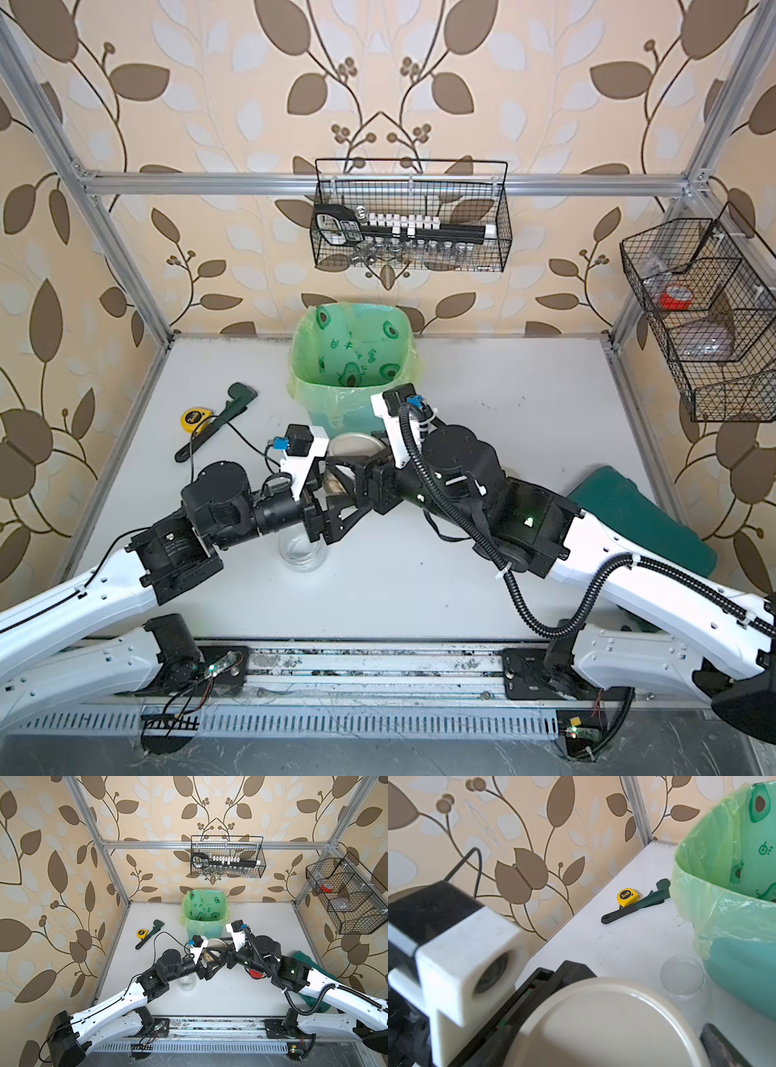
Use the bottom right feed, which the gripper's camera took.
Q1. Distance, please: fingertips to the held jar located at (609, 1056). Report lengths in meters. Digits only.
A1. 0.007

